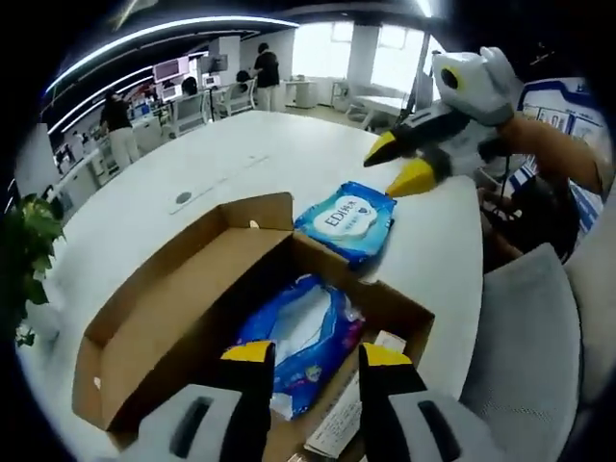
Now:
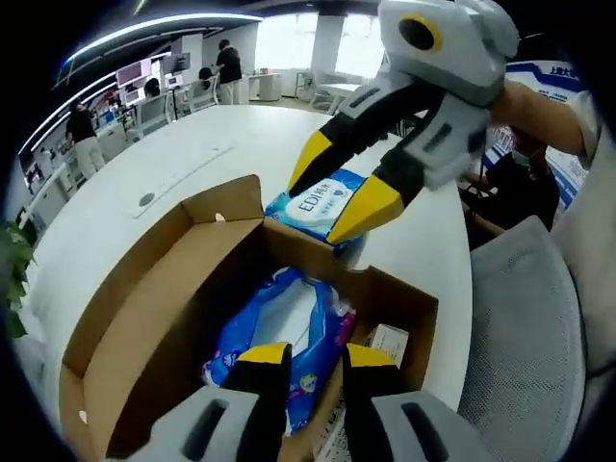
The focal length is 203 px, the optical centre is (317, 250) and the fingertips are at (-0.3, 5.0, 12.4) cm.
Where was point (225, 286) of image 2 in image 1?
[253, 285]
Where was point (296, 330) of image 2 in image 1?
[310, 329]
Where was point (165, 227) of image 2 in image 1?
[201, 227]
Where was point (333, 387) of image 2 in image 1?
[338, 380]
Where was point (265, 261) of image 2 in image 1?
[290, 267]
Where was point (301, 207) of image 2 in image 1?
[328, 221]
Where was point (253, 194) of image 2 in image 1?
[285, 209]
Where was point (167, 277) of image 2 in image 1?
[200, 272]
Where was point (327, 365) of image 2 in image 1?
[333, 360]
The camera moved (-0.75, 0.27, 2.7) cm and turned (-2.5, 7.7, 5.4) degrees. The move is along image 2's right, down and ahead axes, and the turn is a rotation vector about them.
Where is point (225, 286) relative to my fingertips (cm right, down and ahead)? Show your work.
In image 1: (253, 285)
Lens distortion: small
With the camera's turn undone = (253, 285) rotated by (2.5, -7.7, -5.4) degrees = (226, 285)
Disparity in x = 226 − 225 = 1 px, too small to triangulate
Depth by eye ≈ 13.8 cm
Right of the camera ≈ -6.8 cm
Down from the camera ≈ 2.7 cm
From the fingertips = (right, down, depth) − fingertips = (-6.8, 2.7, 13.8) − (-0.3, 5.0, 12.4) = (-6.5, -2.3, 1.4) cm
Between the fingers? no
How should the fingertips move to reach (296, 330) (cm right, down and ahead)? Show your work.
In image 1: (310, 329)
Lens distortion: small
With the camera's turn undone = (310, 329) rotated by (2.5, -7.7, -5.4) degrees = (290, 321)
Disparity in y = 321 − 330 = -9 px, too small to triangulate
Depth by eye ≈ 14.4 cm
Right of the camera ≈ -1.6 cm
Down from the camera ≈ 6.1 cm
From the fingertips = (right, down, depth) − fingertips = (-1.6, 6.1, 14.4) − (-0.3, 5.0, 12.4) = (-1.3, 1.1, 2.0) cm
Between the fingers? no
